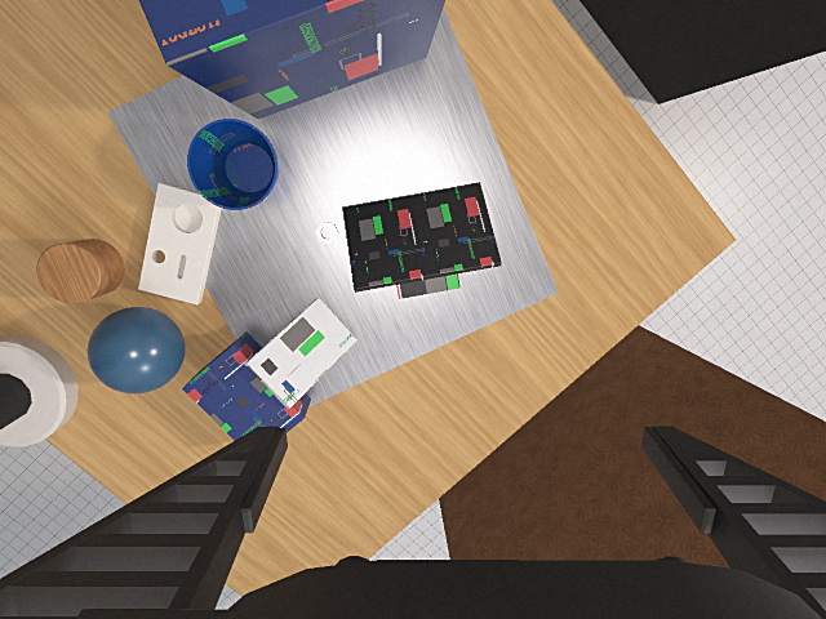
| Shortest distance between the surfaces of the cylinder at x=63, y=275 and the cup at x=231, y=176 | 9.6 centimeters |
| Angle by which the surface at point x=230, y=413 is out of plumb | 90° |
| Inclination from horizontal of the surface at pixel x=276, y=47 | 90° |
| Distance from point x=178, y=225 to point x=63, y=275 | 8.7 centimeters |
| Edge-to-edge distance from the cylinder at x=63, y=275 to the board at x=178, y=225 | 1.6 centimeters |
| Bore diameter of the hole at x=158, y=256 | 1.1 centimeters |
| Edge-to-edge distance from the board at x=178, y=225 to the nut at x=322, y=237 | 7.6 centimeters |
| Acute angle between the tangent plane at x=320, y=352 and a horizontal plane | 33° |
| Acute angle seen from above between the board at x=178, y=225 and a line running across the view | 74° |
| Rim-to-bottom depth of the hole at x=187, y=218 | 0.7 centimeters |
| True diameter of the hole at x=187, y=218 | 2.3 centimeters |
